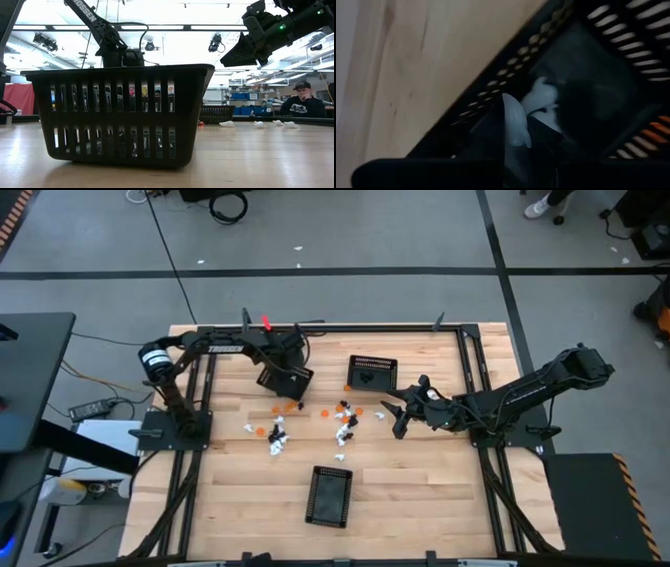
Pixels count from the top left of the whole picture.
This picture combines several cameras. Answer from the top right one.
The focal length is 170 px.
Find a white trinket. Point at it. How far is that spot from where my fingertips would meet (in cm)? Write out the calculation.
Where the fingertips would meet: at (520, 125), depth ≈ 11.0 cm
White trinket: at (514, 122), depth ≈ 9.8 cm
Ahead = object depth − fingertip depth = 9.8 − 11.0 = -1.2 cm
Right of the fingertips ≈ -0.4 cm
Down from the fingertips ≈ -0.3 cm
Distance = √(ahead² + right² + down²) = √((-1.2)² + (-0.4)² + (-0.3)²) = 1.3 cm
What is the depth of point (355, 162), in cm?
13.6
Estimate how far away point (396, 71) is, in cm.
12.2
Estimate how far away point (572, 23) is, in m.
0.105
